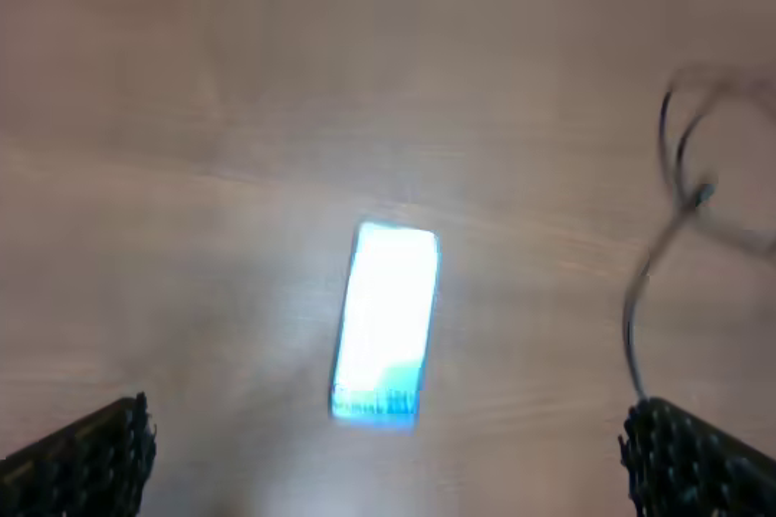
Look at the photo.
Is the phone located at [397, 250] left or right of the robot hand?
right
Along the gripper's pointing direction, would the phone located at [397, 250] lie beyond a 20 cm advance? (Y/N)
Y
